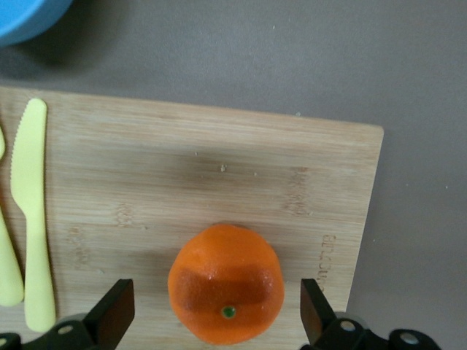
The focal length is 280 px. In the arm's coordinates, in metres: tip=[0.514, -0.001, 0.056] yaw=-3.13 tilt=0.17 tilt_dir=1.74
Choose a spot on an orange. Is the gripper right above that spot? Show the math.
Orange: at (226, 282)
Where the gripper would land: (218, 284)
Offset right in the image ≈ 0.005 m
Offset up in the image ≈ 0.004 m
Image right, in the arm's axes = (cos(yaw), sin(yaw)) = (cos(-3.13), sin(-3.13)) = (-1.000, -0.012)
Image up, in the arm's axes = (-sin(yaw), cos(yaw)) = (0.012, -1.000)
Move = offset right × image right + offset up × image up = 0.005 × (-1.000, -0.012) + 0.004 × (0.012, -1.000) = (-0.005, -0.004) m
Goal = tip + move = (0.514, -0.001) + (-0.005, -0.004) = (0.509, -0.005) m
Distance to move = √((-0.005)² + (-0.004)²) = 0.006 m
Lined up (within 0.02 m)? 0.006 < 0.02, so yes
